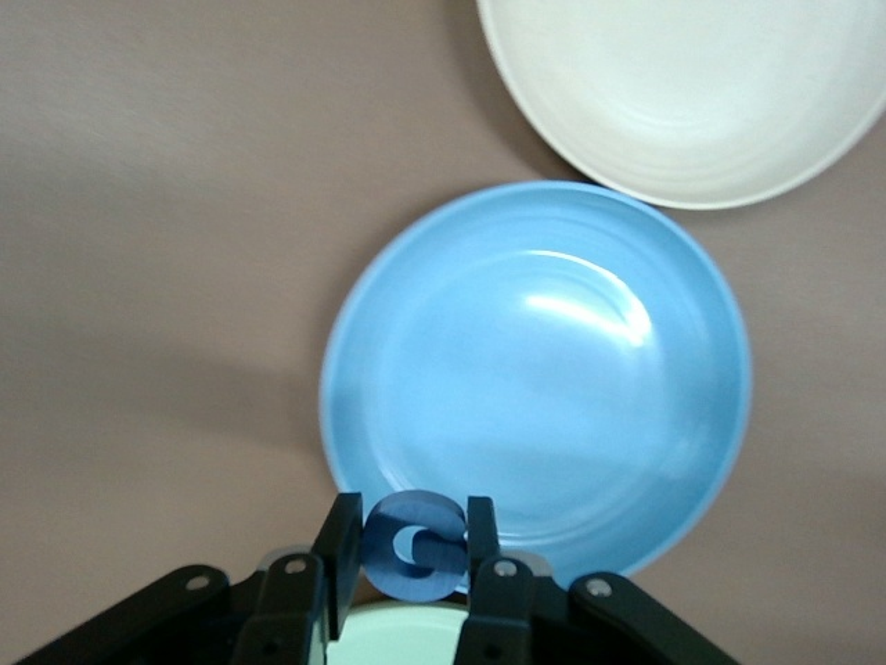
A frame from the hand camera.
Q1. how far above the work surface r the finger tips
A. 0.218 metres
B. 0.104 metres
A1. B

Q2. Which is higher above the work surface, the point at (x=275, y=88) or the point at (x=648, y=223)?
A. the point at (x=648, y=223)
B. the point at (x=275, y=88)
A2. A

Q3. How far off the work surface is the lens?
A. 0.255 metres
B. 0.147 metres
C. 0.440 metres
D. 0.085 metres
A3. A

